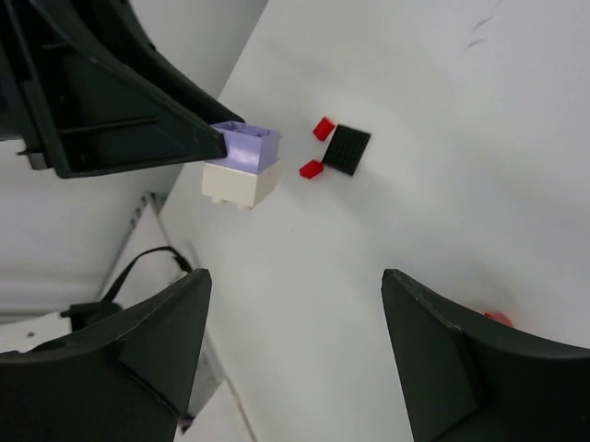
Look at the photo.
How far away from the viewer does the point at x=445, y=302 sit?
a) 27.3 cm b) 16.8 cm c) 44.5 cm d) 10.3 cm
d
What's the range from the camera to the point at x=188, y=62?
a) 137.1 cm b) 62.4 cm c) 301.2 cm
b
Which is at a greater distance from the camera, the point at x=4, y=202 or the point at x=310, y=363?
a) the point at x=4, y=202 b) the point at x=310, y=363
a
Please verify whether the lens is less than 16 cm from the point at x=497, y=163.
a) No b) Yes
a
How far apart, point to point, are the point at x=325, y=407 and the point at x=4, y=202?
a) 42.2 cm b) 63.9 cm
b
